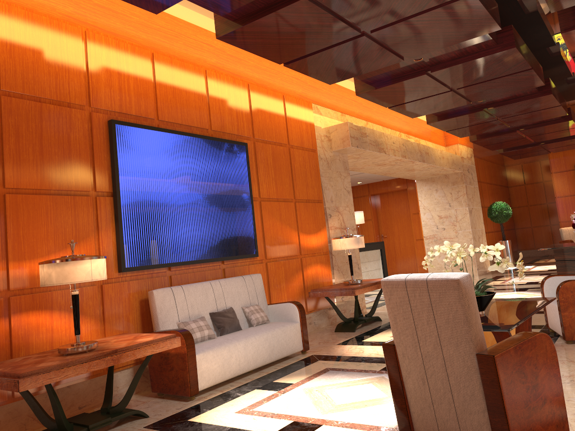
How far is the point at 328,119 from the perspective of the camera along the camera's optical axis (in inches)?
330

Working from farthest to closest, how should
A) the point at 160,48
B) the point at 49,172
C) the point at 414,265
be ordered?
the point at 414,265
the point at 160,48
the point at 49,172

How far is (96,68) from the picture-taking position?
15.6ft

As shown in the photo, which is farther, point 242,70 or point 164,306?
point 242,70

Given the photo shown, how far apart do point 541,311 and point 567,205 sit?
10719 mm

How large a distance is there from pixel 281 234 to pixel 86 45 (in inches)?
132

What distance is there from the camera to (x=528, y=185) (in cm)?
1849

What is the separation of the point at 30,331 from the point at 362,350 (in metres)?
3.29

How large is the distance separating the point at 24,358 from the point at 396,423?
2622 millimetres

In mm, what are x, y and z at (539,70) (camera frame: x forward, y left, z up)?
(7457, -3783, 1877)

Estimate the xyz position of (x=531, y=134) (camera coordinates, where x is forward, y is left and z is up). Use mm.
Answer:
(11861, -5816, 1446)

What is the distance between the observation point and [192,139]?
558 cm

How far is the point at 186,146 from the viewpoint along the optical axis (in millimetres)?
5491

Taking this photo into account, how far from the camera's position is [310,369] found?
4.84 meters

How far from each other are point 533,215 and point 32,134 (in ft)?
59.5

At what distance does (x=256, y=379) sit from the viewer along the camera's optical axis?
4670mm

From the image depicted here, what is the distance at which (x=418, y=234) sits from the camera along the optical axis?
1513 cm

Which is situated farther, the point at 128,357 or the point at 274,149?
the point at 274,149

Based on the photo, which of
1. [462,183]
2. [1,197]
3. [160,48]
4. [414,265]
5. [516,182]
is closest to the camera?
[1,197]

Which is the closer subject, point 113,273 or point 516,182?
point 113,273

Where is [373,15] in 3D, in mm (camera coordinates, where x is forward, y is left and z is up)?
(4706, -810, 1705)

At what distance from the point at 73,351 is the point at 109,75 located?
267 cm

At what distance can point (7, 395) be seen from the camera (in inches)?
146
